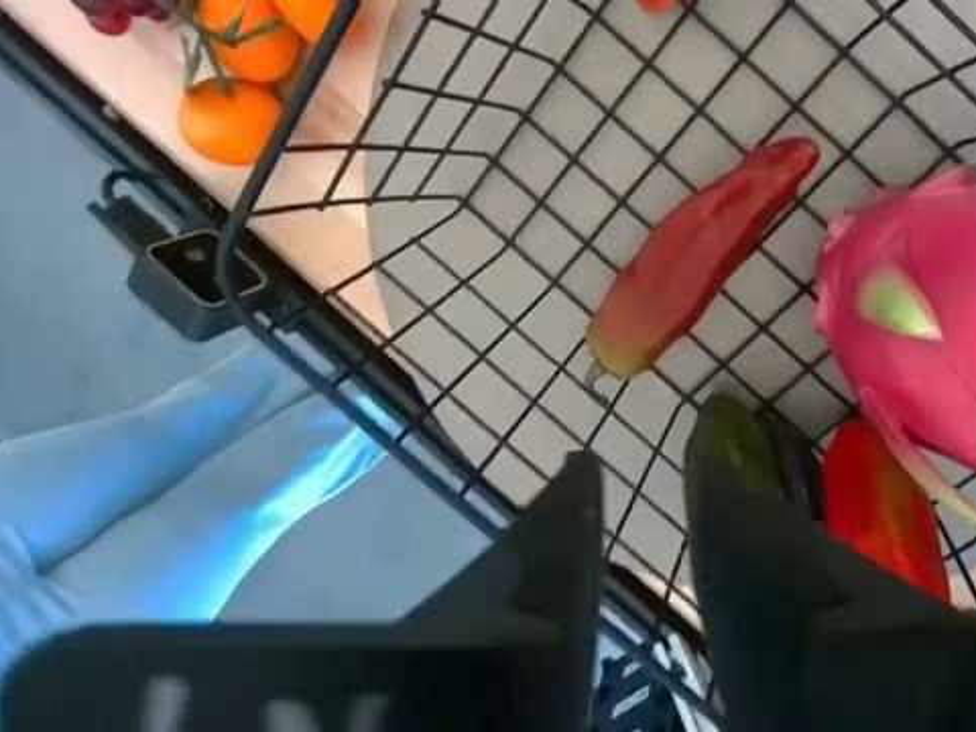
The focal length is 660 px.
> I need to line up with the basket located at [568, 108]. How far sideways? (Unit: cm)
left: 1.7
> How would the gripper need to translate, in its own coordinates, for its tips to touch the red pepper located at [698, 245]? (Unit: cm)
right: 3.6, up: 0.8 and forward: 17.0
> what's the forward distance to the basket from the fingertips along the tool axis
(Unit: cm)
21.2
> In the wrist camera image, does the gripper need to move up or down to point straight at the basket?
up
